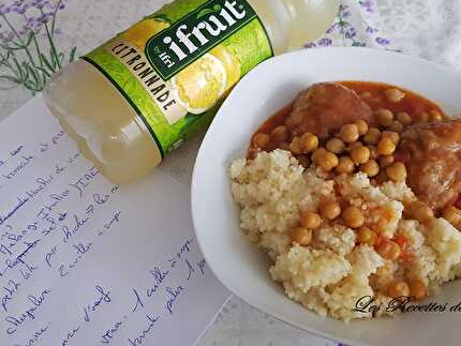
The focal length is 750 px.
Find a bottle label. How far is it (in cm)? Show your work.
Position in the image: (183, 60)
Edges: (130, 103), (252, 9)
Apparent span = sqrt((252 - 130)^2 + (103 - 9)^2) = 154 px
Real span ≈ 11.3 cm
Depth = focal length * real span / apparent span = 750 * 11.3 / 154 = 55.0 cm
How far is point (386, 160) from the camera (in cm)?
54.0
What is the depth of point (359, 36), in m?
0.656
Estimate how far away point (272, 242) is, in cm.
50.7
